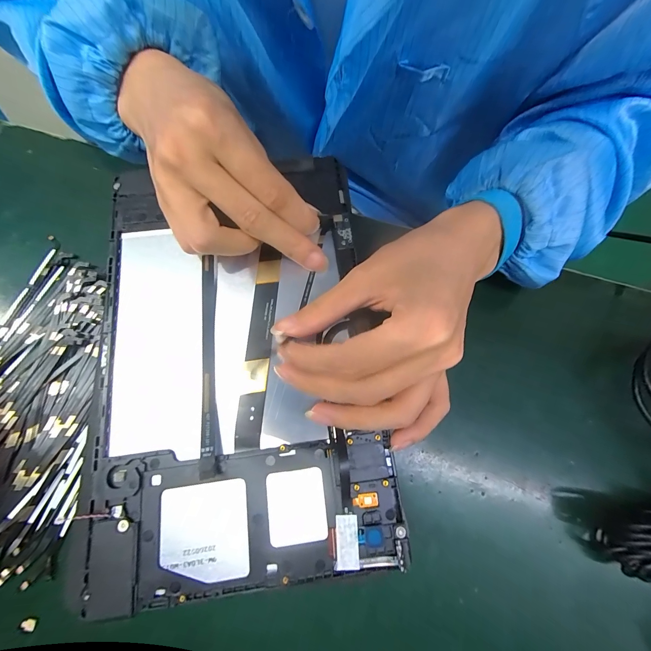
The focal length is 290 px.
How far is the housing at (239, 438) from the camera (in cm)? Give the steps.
Endpoints: (139, 169), (139, 613)
Real size ≈ 25.0 cm
Size in the image = 613 - 169 = 444 px
Depth = focal length · real size / size in the image = 290 · 25.0 / 444 = 16.3 cm
